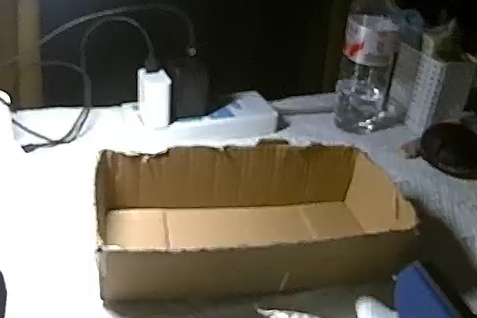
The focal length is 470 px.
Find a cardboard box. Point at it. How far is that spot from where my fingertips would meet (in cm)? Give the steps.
Where the fingertips would meet: at (196, 256), depth ≈ 13.1 cm
Cardboard box: at (266, 218), depth ≈ 45.4 cm
Ahead = object depth - fingertip depth = 45.4 - 13.1 = 32.3 cm
Right of the fingertips ≈ 6.9 cm
Down from the fingertips ≈ 4.9 cm
Straight-line distance = √(ahead² + right² + down²) = √(32.3² + 6.9² + 4.9²) = 33.4 cm
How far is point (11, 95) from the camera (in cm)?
69.8
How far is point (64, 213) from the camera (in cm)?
43.7
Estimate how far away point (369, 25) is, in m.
0.549
